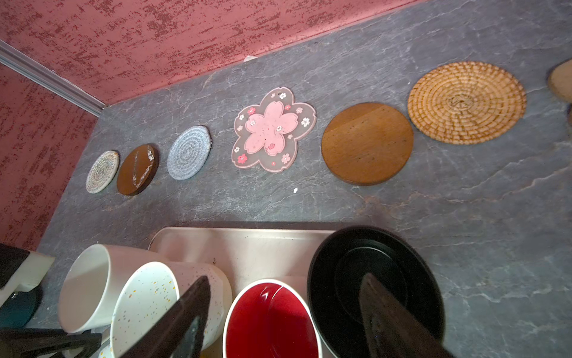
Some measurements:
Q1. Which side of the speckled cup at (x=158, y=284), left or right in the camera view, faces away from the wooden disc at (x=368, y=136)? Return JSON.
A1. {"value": "left"}

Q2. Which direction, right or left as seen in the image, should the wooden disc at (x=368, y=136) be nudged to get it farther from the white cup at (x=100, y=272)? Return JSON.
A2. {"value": "right"}

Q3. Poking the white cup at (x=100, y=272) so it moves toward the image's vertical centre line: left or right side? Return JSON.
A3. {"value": "left"}

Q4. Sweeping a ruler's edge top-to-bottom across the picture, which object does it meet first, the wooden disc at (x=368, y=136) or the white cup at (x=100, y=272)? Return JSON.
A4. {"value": "the wooden disc"}

